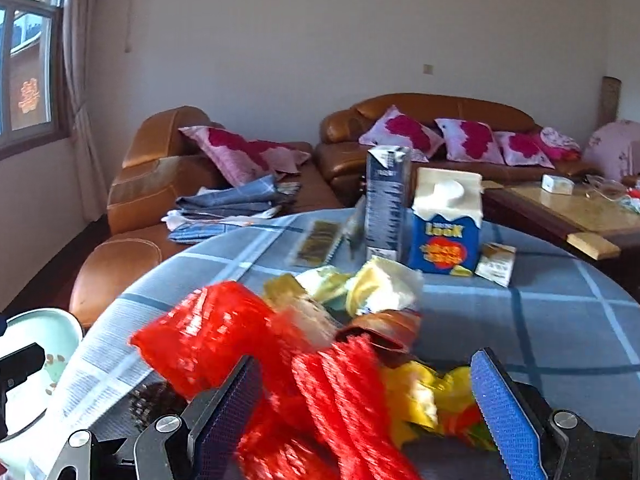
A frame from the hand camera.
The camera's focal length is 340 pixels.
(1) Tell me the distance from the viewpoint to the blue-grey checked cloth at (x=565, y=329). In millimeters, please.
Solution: Approx. 260mm
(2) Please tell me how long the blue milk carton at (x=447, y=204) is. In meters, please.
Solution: Approx. 0.112m
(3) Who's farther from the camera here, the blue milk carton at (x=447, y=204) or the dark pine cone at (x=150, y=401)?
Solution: The blue milk carton
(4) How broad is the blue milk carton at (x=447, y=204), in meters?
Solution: Approx. 0.072m
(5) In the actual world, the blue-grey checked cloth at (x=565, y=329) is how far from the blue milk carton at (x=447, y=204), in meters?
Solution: Approx. 0.169m
